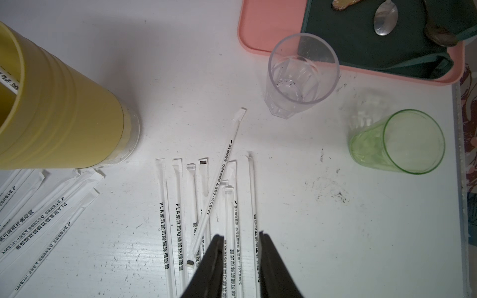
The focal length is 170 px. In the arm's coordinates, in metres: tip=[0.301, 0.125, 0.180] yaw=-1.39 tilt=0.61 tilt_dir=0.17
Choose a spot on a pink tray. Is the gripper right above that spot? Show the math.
Pink tray: at (258, 31)
Going straight down, the gripper lands at: (238, 199)
Error right in the picture ≈ 0.030 m
Error up in the picture ≈ 0.271 m
Picture right, in the arm's axes = (cos(yaw), sin(yaw)) = (cos(-1.39), sin(-1.39)) = (0.180, -0.984)
Picture up, in the arm's axes = (-sin(yaw), cos(yaw)) = (0.984, 0.180)
Move = error right * picture right + error up * picture up = 0.030 * (0.180, -0.984) + 0.271 * (0.984, 0.180) = (0.272, 0.019) m
Target = tip + move = (0.301, 0.125) + (0.272, 0.019) = (0.573, 0.144) m
Distance to move = sqrt(0.272^2 + 0.019^2) = 0.273 m
Lined up (within 0.02 m)? 0.273 >= 0.02, so no
